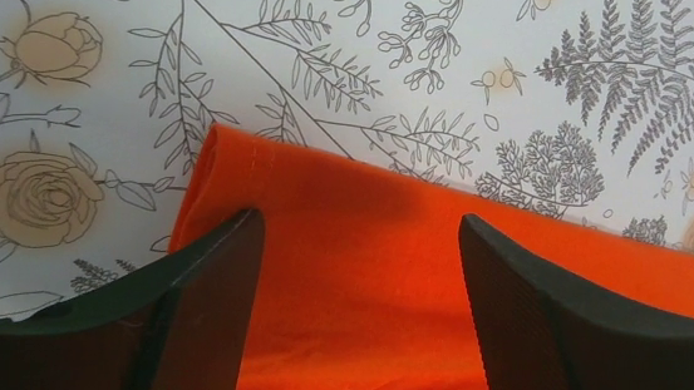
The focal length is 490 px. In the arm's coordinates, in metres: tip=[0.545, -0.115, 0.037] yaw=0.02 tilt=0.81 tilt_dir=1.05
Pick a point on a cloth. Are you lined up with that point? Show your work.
Cloth: at (360, 311)
Where the gripper would land, going straight down: (336, 210)
Error right in the picture ≈ 0.012 m
Error up in the picture ≈ -0.041 m
Picture right, in the arm's axes = (cos(yaw), sin(yaw)) = (cos(0.02), sin(0.02)) = (1.000, 0.020)
Picture up, in the arm's axes = (-sin(yaw), cos(yaw)) = (-0.020, 1.000)
Move = error right × picture right + error up × picture up = 0.012 × (1.000, 0.020) + (-0.041) × (-0.020, 1.000) = (0.013, -0.041) m
Goal = tip + move = (0.545, -0.115) + (0.013, -0.041) = (0.558, -0.156) m
Distance to move = √(0.013² + (-0.041)²) = 0.043 m
Lined up (within 0.02 m)? 0.043 ≥ 0.02, so no
